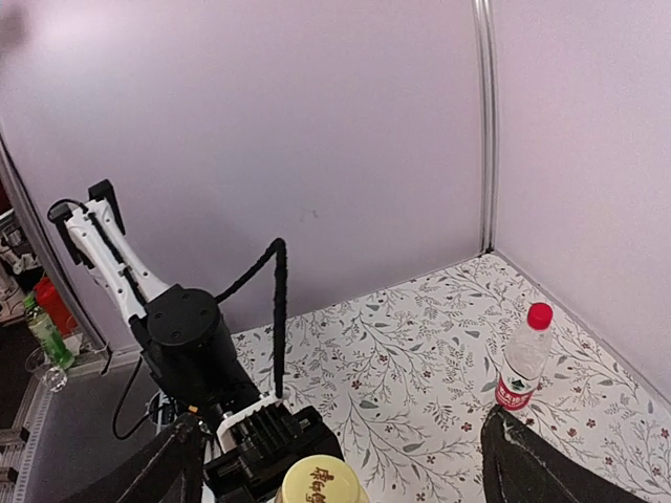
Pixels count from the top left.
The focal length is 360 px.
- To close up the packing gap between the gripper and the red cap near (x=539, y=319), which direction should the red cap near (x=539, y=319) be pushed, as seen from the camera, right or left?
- left
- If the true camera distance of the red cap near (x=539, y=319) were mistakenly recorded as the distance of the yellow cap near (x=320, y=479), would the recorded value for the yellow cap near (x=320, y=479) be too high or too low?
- too high
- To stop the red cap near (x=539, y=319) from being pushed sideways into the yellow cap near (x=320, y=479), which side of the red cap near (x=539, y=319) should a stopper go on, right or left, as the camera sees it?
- left
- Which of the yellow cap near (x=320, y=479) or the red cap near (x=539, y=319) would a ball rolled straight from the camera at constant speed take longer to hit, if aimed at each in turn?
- the red cap
